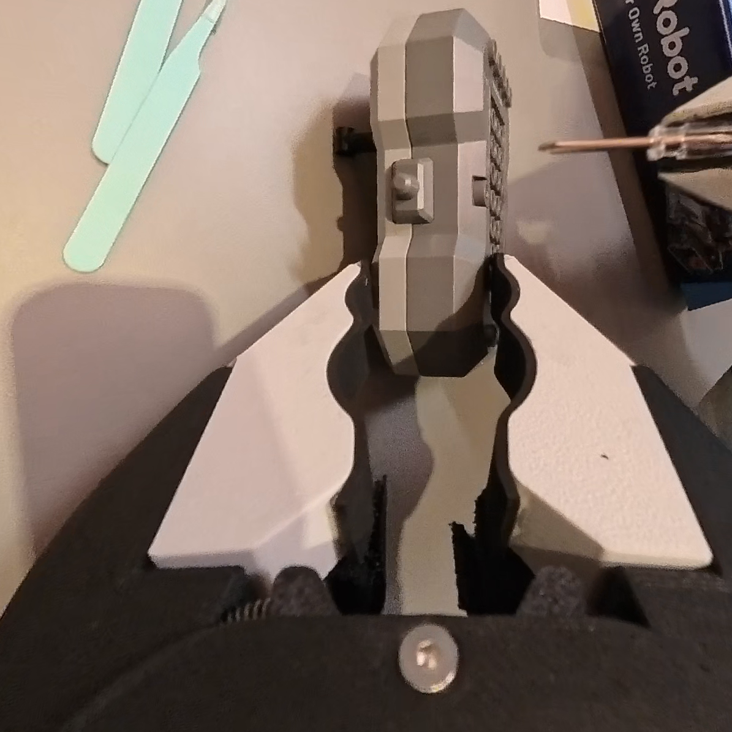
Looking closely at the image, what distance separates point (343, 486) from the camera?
0.242ft

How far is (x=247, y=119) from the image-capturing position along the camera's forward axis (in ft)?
0.504

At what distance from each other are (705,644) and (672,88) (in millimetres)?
245

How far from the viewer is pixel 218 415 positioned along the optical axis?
88 mm

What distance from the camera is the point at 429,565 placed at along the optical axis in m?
0.203

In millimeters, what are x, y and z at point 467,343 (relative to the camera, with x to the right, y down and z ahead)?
(28, -7, 130)

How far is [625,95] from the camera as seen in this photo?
0.223m

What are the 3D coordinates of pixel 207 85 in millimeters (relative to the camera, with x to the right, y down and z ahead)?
(-46, -85, 148)

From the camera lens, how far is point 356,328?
0.345 ft

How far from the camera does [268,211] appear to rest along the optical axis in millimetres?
160

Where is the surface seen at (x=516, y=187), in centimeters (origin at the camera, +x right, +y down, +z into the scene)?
(6.7, -8.0, 20.4)

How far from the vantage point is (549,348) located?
93 mm

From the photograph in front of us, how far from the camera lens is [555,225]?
0.217 meters

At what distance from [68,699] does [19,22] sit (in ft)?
0.491
